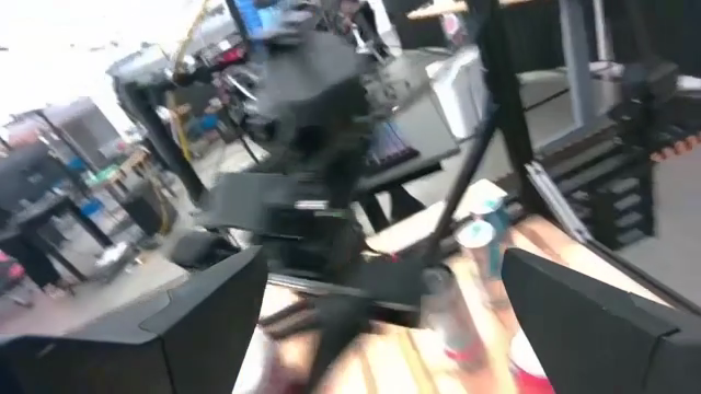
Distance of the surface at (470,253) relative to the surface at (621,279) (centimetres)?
22.0 cm.
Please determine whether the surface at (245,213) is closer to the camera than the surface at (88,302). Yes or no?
Yes.
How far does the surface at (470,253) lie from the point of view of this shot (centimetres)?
49.2 cm.
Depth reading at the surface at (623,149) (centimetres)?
68.4 cm.
